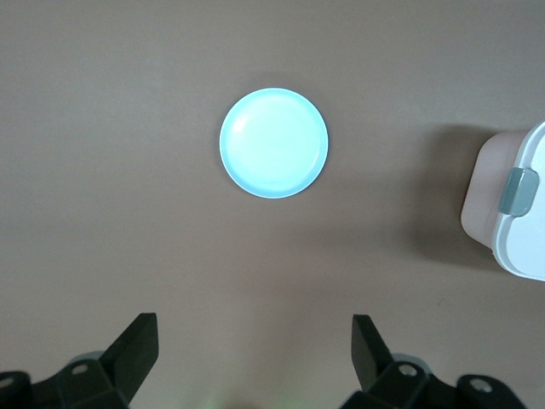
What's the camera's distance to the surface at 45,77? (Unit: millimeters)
Approximately 556mm.
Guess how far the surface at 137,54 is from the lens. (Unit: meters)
About 0.550m.
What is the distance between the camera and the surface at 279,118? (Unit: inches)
22.3in or so.
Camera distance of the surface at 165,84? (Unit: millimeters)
I'd say 560mm.
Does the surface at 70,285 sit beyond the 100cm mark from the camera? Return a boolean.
False
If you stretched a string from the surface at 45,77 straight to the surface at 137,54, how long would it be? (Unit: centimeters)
Best guess: 16.3cm.
